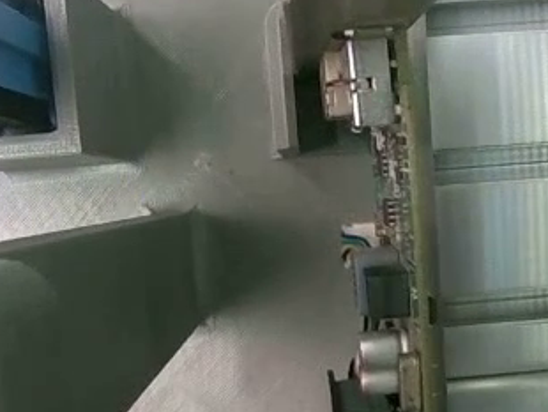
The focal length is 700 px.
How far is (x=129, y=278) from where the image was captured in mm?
120

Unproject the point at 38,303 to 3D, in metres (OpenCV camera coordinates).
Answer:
(-0.019, 0.008, 0.058)

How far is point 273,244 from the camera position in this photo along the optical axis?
18.4cm

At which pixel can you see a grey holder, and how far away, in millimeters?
[131, 294], 120 millimeters

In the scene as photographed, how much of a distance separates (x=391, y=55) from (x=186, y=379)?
11.5 centimetres

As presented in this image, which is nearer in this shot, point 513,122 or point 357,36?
point 357,36

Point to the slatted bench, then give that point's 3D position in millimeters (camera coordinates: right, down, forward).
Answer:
(536, 188), at (72, -5, 185)

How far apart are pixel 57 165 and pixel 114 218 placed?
19mm

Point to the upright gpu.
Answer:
[396,331]

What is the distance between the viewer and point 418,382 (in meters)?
0.111

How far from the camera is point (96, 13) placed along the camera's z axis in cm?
16.3

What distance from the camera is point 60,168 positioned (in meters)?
0.186

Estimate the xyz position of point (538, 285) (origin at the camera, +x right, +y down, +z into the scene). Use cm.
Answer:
(7.3, 2.2, 18.6)

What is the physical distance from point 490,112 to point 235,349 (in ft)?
0.306

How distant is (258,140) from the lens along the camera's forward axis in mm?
183

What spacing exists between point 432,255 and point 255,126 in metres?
0.058

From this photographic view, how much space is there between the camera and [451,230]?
7.38 inches

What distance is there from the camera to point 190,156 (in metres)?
0.184

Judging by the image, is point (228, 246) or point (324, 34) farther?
point (228, 246)
